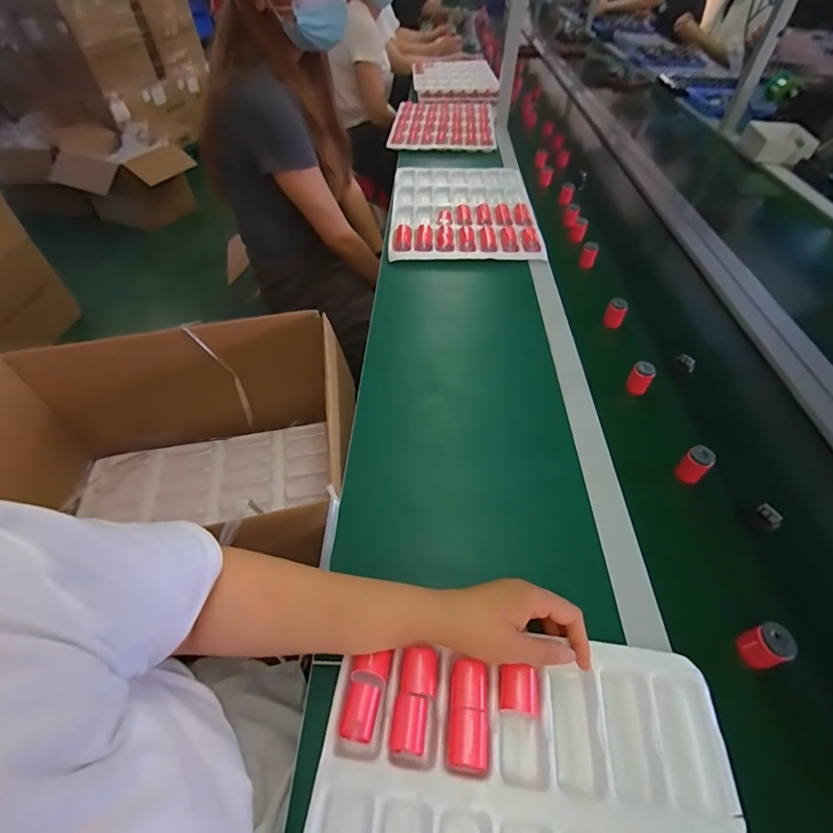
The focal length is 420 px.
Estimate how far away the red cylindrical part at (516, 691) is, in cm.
36.7
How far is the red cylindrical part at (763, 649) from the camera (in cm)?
39.3
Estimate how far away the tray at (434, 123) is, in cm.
132.5
